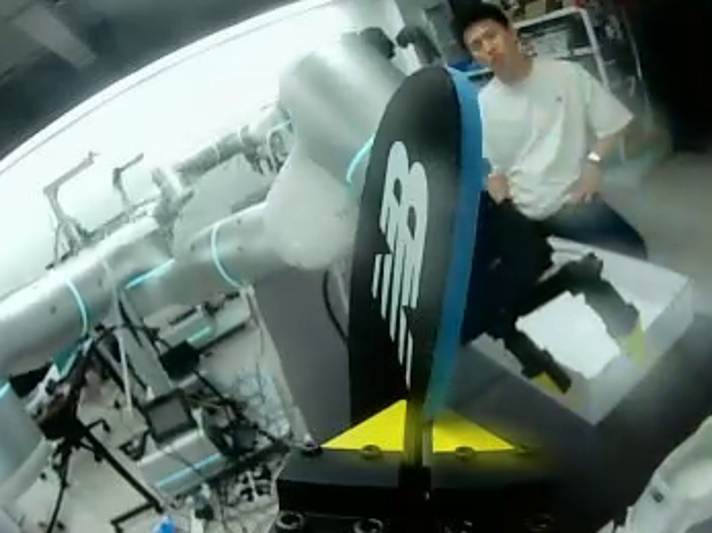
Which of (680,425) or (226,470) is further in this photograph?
(226,470)

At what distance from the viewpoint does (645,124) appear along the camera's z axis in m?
2.873

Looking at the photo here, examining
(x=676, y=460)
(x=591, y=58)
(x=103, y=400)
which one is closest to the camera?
(x=676, y=460)

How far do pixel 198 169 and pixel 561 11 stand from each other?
3015 mm

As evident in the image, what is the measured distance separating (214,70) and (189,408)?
376.6 cm

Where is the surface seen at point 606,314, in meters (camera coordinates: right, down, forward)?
(0.187, 0.039, 0.287)

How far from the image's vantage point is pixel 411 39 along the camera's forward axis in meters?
4.504

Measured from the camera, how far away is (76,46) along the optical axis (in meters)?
3.270

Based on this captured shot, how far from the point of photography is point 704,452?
1.126ft

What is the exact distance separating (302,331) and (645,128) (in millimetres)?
3298

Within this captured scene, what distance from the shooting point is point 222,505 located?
174.7cm

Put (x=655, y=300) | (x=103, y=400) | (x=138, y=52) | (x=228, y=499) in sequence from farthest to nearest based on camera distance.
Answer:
(x=138, y=52)
(x=103, y=400)
(x=228, y=499)
(x=655, y=300)

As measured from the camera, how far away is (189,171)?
144.2 cm

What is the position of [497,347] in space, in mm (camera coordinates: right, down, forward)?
(255, 151, 755)

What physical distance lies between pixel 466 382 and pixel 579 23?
3347 millimetres

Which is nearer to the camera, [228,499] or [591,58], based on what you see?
[228,499]

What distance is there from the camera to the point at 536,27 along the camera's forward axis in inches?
124.43

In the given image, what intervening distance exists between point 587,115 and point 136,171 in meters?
3.806

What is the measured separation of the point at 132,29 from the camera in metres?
3.818

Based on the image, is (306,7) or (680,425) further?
(306,7)

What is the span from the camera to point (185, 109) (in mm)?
4300

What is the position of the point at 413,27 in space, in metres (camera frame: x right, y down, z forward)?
(0.591, -2.795, 4.505)

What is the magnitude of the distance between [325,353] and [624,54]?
330.7 cm
